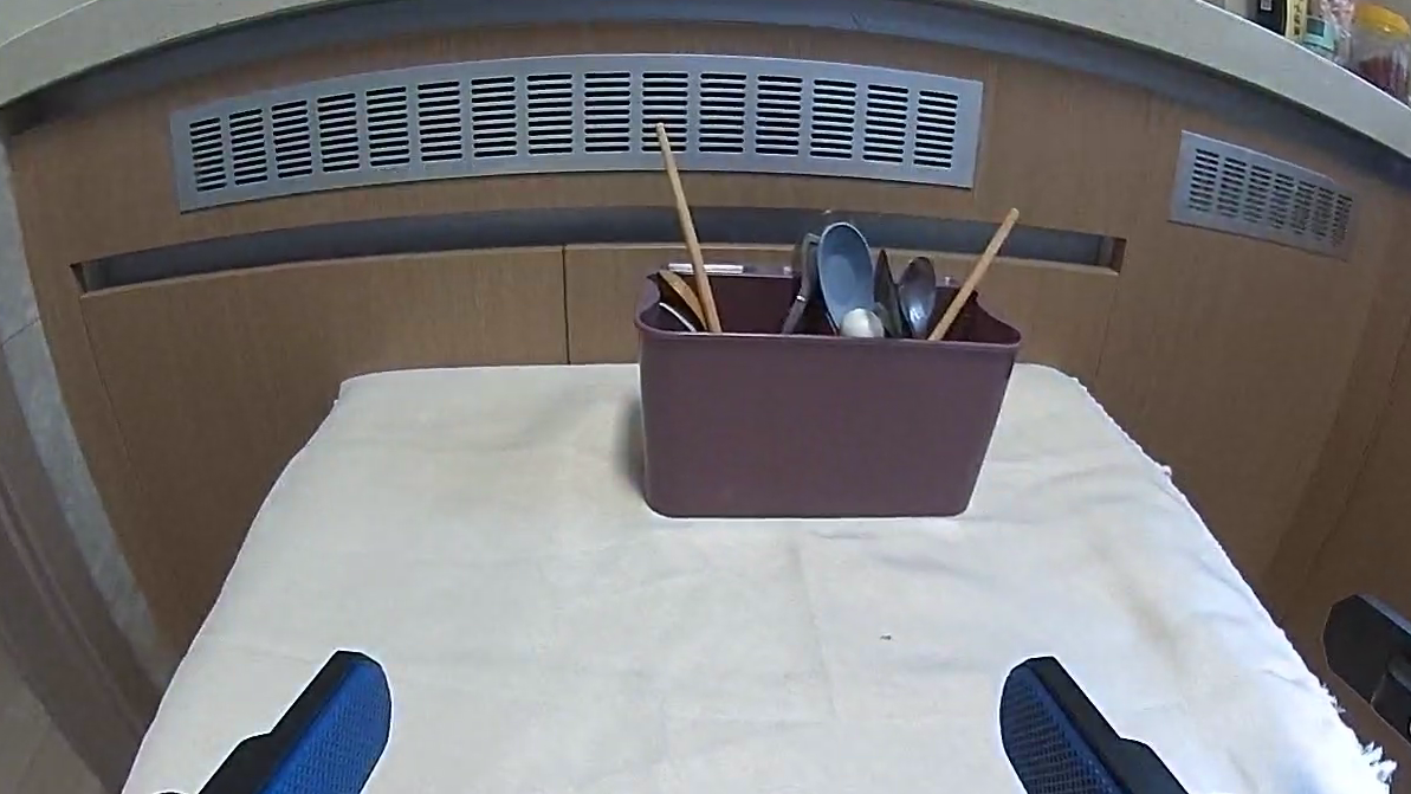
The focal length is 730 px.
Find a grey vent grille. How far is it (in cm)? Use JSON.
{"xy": [509, 114], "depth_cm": 43.3}
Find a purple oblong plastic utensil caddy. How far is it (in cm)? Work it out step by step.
Location: (758, 424)
Edges: (641, 394), (1003, 394)
Size in the image = 1003 − 641 = 362 px
Physical size ≈ 17.8 cm
Distance from the camera = focal length × physical size / size in the image = 730 × 17.8 / 362 = 35.9 cm
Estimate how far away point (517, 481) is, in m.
0.396
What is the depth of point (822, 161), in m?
0.464
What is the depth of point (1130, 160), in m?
0.467
